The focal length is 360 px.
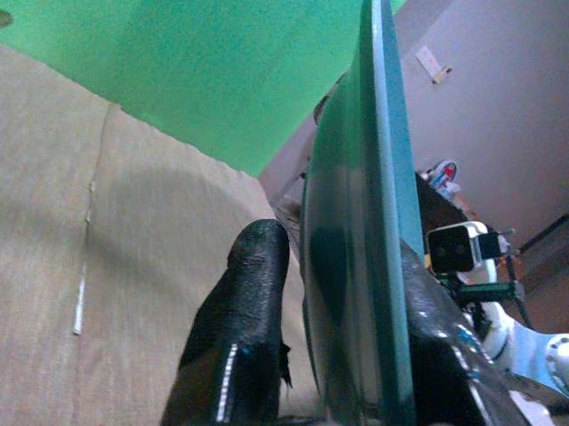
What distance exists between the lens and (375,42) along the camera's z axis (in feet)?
0.229

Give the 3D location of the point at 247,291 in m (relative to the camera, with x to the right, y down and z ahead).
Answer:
(-0.008, 0.015, 0.069)

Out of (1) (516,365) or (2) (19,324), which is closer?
(2) (19,324)

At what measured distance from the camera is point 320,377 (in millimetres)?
91

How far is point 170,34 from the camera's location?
0.366 m

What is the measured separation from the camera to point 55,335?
17.9 cm

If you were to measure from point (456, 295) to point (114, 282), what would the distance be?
24.5cm

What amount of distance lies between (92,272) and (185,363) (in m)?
0.190

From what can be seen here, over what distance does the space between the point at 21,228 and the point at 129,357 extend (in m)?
0.098

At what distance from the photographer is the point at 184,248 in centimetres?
30.5

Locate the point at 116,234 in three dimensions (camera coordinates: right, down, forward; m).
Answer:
(-0.124, 0.014, 0.261)

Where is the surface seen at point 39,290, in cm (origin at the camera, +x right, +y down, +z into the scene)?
(-13.1, 4.0, 18.9)

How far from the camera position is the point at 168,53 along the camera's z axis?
0.378 meters

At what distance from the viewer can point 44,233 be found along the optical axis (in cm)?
21.7

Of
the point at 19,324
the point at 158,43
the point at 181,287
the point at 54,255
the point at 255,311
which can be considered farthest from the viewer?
the point at 158,43

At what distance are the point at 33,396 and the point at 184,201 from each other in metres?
0.226

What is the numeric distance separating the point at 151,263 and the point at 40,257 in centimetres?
7.5

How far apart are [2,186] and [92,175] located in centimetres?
7.4

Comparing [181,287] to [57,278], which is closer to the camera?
[57,278]

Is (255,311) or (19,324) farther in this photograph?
(19,324)

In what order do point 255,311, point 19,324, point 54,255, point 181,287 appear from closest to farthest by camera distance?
point 255,311
point 19,324
point 54,255
point 181,287

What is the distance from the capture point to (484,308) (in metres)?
0.279

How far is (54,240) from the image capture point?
0.219 metres
